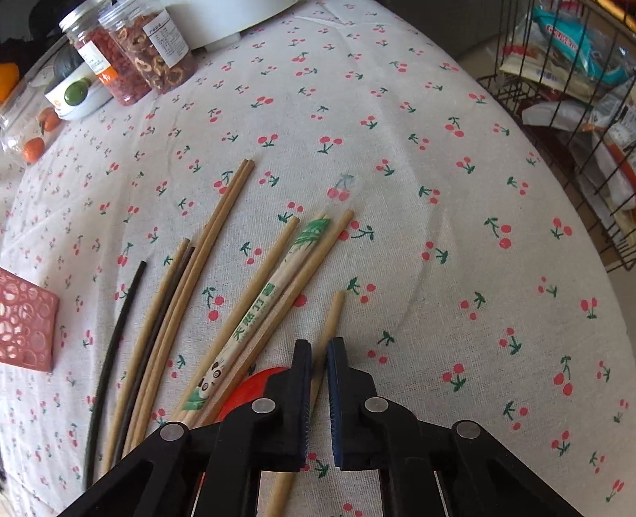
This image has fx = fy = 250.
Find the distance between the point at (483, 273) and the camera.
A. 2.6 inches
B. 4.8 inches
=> B
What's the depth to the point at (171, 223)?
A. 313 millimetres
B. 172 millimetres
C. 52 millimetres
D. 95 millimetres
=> B
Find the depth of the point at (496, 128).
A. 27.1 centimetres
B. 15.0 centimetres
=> B
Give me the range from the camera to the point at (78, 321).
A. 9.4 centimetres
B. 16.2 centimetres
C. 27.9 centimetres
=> B
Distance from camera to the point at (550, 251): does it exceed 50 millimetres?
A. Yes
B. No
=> A
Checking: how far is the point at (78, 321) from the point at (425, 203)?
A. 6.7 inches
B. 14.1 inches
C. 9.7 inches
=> C
